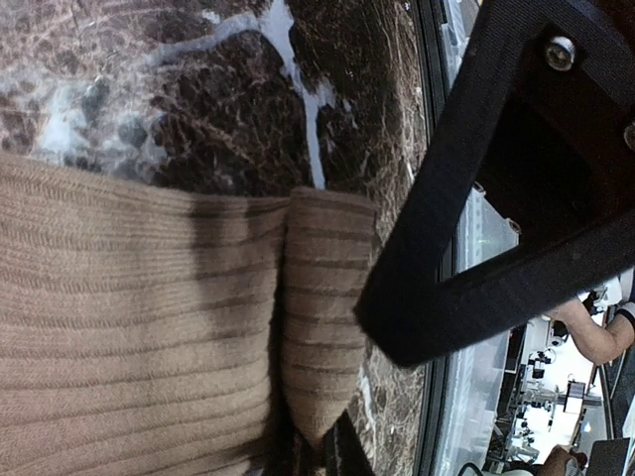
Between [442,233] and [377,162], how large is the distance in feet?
0.259

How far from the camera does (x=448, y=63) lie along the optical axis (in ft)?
0.692

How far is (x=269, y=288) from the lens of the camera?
3.09 inches

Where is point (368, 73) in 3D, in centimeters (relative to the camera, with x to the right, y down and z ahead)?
(2.3, -6.5, 12.3)

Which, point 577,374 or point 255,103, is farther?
point 577,374

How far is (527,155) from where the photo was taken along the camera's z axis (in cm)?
9.2

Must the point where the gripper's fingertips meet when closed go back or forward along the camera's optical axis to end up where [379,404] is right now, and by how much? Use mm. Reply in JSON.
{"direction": "forward", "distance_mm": 49}

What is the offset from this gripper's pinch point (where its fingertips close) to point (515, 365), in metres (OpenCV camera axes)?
(0.437, 0.215, 0.508)

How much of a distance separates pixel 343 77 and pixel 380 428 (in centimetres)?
15.4

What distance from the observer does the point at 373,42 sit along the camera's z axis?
4.98 inches

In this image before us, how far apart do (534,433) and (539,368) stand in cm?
68.4

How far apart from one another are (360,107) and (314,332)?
0.083 meters

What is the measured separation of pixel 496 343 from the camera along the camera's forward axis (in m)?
0.422

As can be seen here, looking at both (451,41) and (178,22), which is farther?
(451,41)

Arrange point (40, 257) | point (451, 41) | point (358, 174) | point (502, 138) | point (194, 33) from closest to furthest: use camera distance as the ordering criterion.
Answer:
point (40, 257) → point (194, 33) → point (502, 138) → point (358, 174) → point (451, 41)

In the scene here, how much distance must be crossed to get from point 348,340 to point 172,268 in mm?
43

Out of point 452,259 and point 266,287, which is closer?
point 266,287

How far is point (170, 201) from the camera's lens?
0.203ft

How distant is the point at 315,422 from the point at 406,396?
111 millimetres

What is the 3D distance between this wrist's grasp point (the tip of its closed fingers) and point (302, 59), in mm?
108

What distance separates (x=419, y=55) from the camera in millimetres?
167

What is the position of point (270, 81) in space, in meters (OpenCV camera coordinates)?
(-0.010, -0.042, 0.084)

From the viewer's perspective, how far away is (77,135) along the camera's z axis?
0.049m

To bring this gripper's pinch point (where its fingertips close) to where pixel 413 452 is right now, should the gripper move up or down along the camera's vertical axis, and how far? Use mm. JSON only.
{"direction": "down", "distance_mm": 90}

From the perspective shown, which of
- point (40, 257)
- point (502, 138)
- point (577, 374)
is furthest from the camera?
point (577, 374)

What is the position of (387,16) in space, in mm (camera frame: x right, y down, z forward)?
(38, -108, 138)

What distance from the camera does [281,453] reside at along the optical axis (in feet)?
0.219
